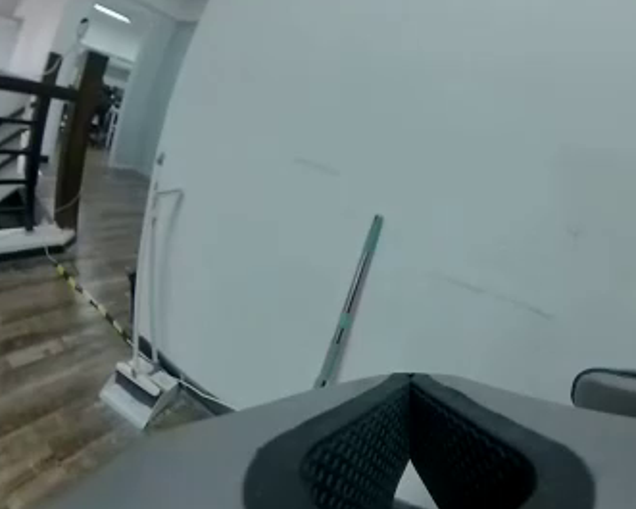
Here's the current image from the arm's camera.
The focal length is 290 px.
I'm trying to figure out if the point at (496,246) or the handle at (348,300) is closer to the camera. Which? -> The point at (496,246).
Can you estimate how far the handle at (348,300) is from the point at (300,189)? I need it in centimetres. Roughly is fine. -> 32cm.
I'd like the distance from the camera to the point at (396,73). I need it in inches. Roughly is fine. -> 24in.
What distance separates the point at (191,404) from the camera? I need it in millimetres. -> 1122mm.
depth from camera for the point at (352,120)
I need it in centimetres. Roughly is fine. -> 68cm.
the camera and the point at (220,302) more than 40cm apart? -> Yes.
